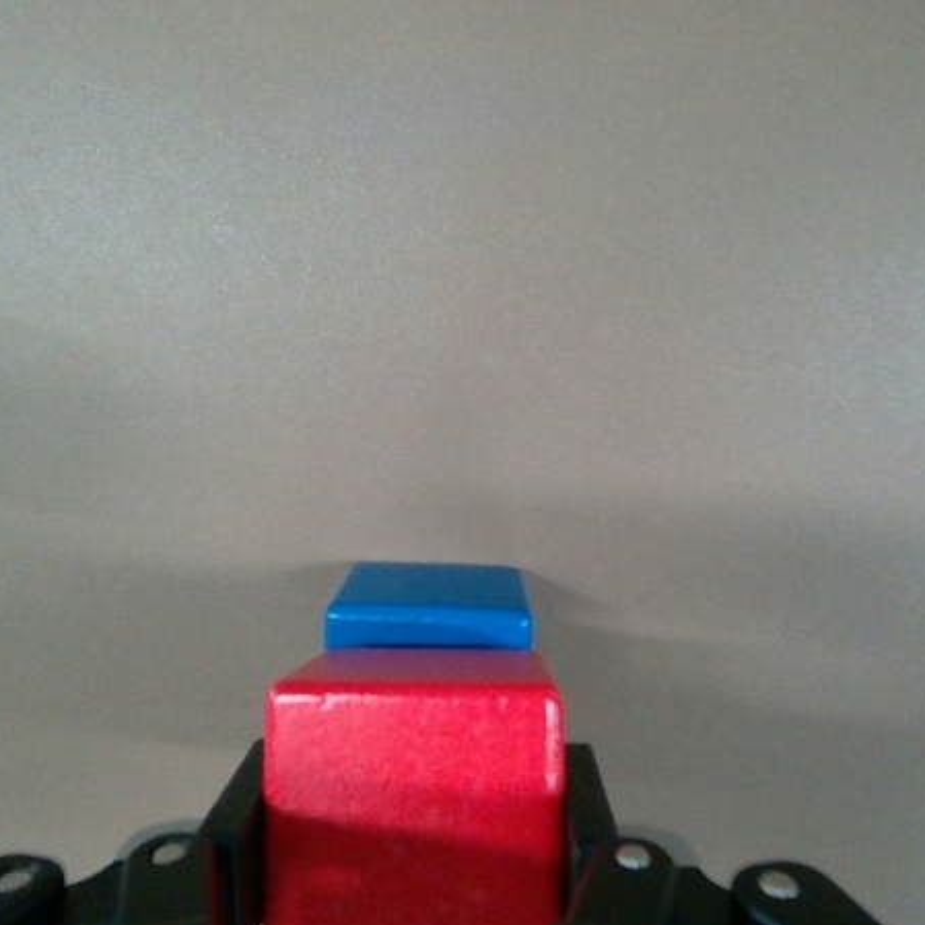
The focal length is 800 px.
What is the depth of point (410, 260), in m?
0.224
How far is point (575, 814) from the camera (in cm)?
12.9
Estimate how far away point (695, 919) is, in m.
0.108
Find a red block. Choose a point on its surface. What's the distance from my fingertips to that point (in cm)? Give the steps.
Where the fingertips would meet: pixel (428, 787), depth ≈ 16.4 cm
Red block: pixel (415, 761), depth ≈ 13.3 cm
Ahead = object depth - fingertip depth = 13.3 - 16.4 = -3.1 cm
Right of the fingertips ≈ 0.0 cm
Down from the fingertips ≈ -1.6 cm
Straight-line distance = √(ahead² + right² + down²) = √((-3.1)² + 0.0² + (-1.6)²) = 3.5 cm
